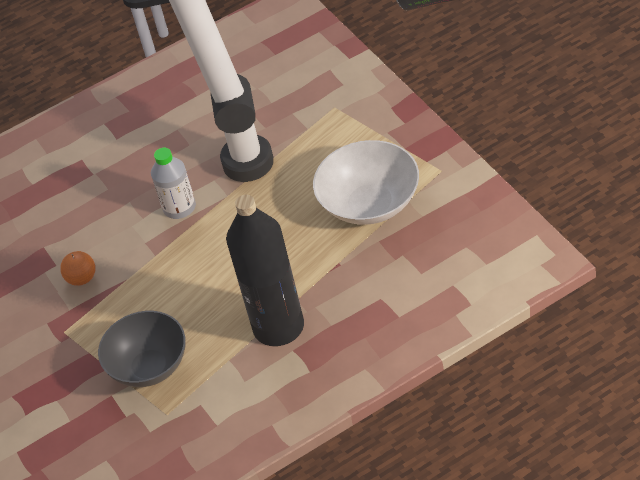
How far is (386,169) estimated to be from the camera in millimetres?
2871

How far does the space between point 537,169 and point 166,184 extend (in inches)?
55.74

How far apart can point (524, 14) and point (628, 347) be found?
1142 mm

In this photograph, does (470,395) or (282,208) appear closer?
(282,208)

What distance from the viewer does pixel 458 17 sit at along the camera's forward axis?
172.71 inches

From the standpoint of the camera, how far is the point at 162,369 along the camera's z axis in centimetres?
267.2

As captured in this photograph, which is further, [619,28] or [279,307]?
[619,28]

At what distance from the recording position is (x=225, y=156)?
9.604ft

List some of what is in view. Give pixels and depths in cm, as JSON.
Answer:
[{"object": "bowl", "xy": [366, 181], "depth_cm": 287.7}]

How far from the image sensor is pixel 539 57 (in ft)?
13.91

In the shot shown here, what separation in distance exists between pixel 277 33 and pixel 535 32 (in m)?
1.31

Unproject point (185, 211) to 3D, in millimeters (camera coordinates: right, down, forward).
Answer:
(-240, -51, 2885)

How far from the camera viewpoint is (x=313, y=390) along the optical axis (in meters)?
2.60

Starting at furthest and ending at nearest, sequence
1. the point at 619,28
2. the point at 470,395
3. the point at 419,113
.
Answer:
the point at 619,28 > the point at 470,395 > the point at 419,113

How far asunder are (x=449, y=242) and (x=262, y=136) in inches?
17.60

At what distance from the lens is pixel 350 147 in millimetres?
2868

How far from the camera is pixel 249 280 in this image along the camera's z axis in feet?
8.36

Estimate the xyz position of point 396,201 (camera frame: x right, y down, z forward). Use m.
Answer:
(0.134, -0.068, 2.835)
